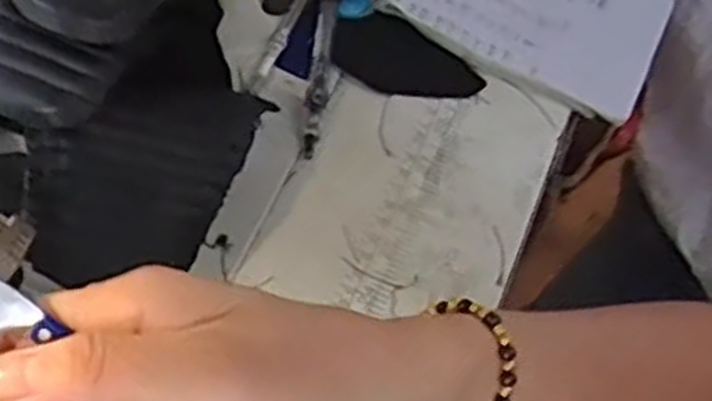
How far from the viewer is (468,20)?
0.494 metres

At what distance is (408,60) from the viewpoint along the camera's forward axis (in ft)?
1.627

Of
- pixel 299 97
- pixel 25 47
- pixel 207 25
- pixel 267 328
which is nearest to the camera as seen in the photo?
pixel 267 328

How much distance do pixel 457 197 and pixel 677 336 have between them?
0.426ft

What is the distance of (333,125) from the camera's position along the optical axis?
0.464 metres

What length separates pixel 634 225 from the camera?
66.9 centimetres

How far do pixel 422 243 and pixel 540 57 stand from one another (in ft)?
0.405

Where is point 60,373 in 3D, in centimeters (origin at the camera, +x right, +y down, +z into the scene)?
(-7.1, 4.2, 22.4)

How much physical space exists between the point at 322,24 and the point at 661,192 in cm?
28.5

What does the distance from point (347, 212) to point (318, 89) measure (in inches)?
2.47

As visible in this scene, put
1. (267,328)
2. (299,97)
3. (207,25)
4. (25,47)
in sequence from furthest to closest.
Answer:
(299,97) > (207,25) > (25,47) > (267,328)

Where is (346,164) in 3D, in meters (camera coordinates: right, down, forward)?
(-0.005, -0.018, 0.458)

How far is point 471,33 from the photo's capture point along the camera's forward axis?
49.3cm

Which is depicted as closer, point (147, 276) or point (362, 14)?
point (147, 276)

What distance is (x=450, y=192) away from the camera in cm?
45.9

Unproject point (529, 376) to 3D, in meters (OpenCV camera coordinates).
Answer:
(0.061, 0.062, 0.339)

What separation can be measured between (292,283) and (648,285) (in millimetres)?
366

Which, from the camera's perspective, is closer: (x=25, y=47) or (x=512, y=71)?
(x=25, y=47)

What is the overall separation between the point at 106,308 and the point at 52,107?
5.60 inches

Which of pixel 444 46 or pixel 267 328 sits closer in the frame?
pixel 267 328

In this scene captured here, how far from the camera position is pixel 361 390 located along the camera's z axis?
250mm

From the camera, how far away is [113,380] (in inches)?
8.89

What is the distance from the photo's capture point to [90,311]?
24.0 cm
